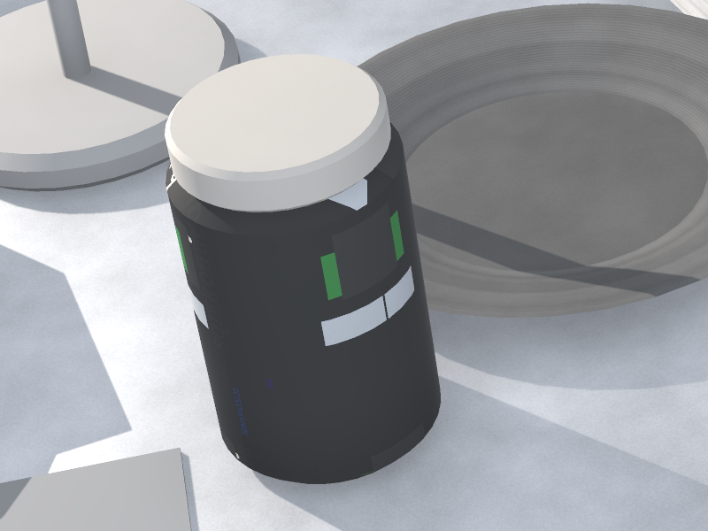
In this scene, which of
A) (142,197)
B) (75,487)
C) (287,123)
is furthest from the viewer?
(142,197)

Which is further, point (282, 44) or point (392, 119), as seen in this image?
point (282, 44)

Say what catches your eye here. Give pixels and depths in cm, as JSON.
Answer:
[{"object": "plate", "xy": [554, 156], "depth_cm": 95.4}]

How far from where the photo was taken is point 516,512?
803 mm

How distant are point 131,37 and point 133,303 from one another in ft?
0.534

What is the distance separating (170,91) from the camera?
100.4 cm

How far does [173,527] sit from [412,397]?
8.9 centimetres

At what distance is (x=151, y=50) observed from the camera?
1032mm

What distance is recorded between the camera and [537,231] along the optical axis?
917 mm

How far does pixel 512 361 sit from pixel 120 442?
138mm

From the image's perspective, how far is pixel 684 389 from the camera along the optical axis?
840mm

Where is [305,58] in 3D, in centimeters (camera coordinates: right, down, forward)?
(-1.5, -6.6, 80.0)

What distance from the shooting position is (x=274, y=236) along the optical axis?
760 millimetres

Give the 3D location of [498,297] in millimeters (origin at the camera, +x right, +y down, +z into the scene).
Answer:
(51, 11, 872)

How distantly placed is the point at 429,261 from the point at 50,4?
201 millimetres

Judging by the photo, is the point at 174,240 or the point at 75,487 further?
the point at 174,240

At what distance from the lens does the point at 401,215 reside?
78.4 centimetres

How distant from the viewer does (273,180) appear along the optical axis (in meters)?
0.751
